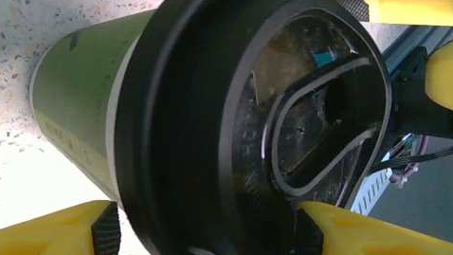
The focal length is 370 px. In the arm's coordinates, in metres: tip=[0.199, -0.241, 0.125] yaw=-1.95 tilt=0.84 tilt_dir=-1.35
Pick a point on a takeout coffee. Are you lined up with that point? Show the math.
Takeout coffee: at (181, 132)
Spot straight below the gripper: (204, 219)
Offset right in the image ≈ -0.013 m
Offset up in the image ≈ 0.024 m
Image right, in the arm's axes = (cos(yaw), sin(yaw)) = (cos(-1.95), sin(-1.95)) = (-0.370, -0.929)
Image up, in the arm's axes = (-sin(yaw), cos(yaw)) = (0.929, -0.370)
Move = offset right * image right + offset up * image up = -0.013 * (-0.370, -0.929) + 0.024 * (0.929, -0.370) = (0.027, 0.003) m
Target = tip + move = (0.199, -0.241) + (0.027, 0.003) = (0.226, -0.238) m
Distance to move = sqrt(0.027^2 + 0.003^2) = 0.027 m
Lined up (within 0.02 m)? 0.027 >= 0.02, so no
